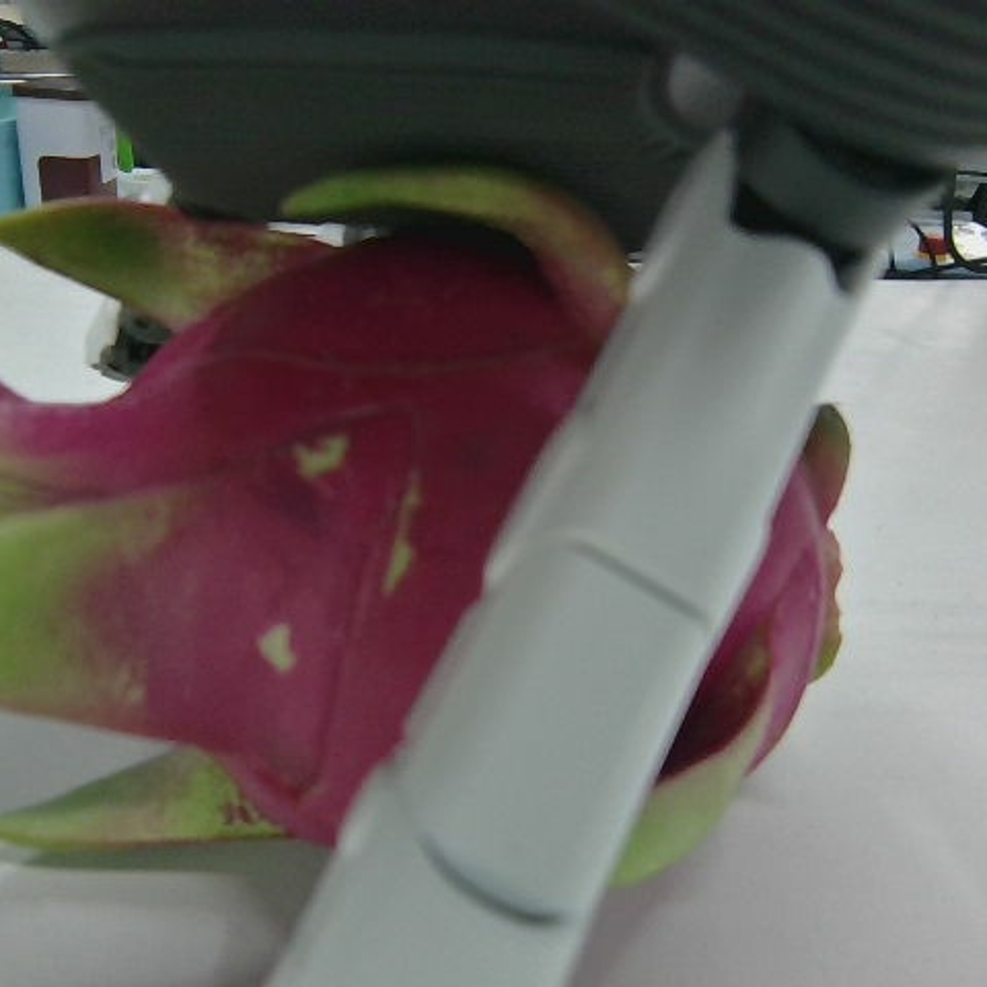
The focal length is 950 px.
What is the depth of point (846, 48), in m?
0.057
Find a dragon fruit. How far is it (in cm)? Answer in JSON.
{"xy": [223, 560], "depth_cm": 9.3}
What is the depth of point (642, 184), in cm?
8.7
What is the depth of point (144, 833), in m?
0.126
